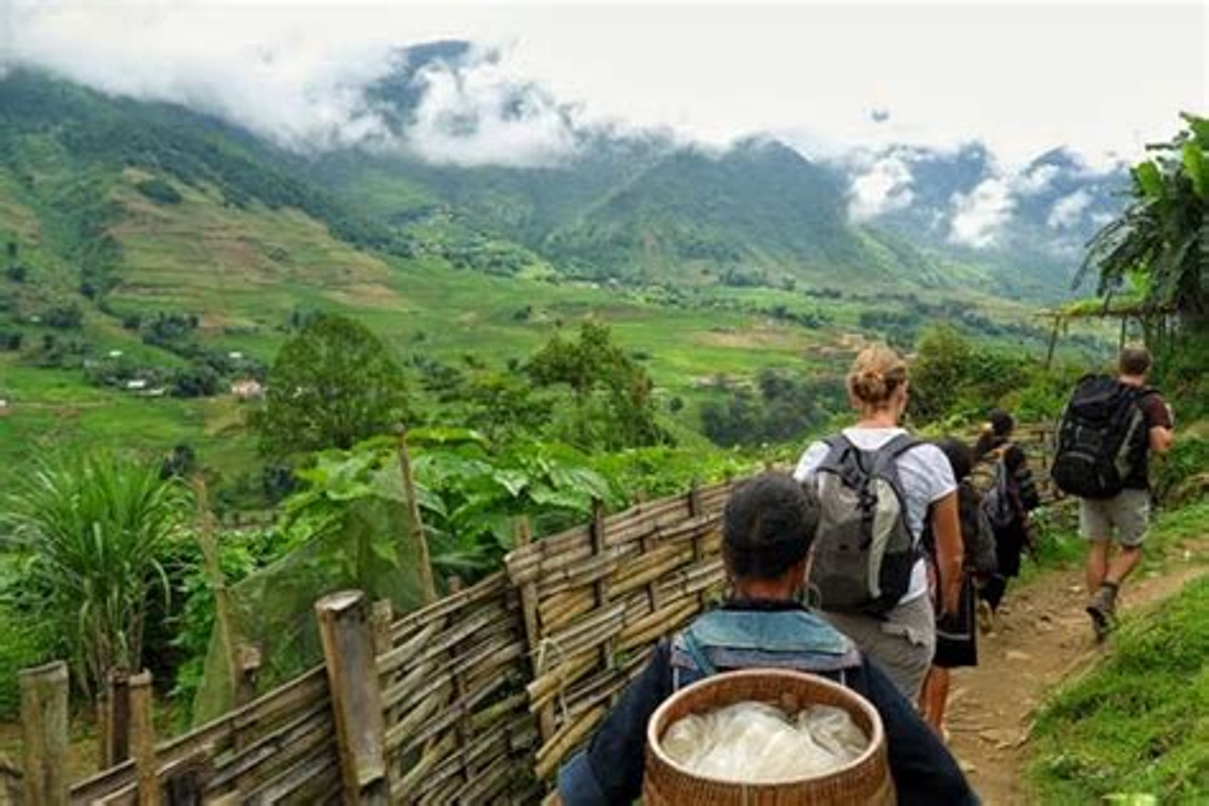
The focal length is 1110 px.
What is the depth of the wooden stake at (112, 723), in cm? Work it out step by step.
Opposite edges: (115, 668), (114, 765)
Physical span ≈ 26.9 cm
Span in the image = √((115 - 114)² + (765 - 668)²) = 97 px
Depth = focal length × physical span / span in the image = 1110 × 26.9 / 97 = 307.8 cm
